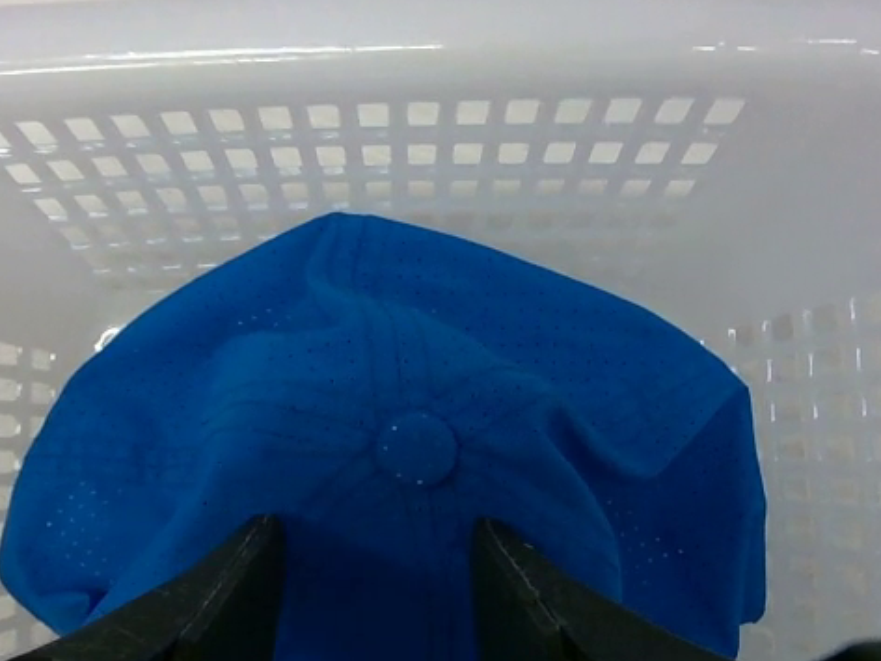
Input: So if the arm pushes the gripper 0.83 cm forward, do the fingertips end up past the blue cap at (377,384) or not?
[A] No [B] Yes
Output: [A] No
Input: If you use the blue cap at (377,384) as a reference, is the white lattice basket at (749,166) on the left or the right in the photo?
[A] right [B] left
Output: [A] right
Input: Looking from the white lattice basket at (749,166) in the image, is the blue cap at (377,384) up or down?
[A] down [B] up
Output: [A] down
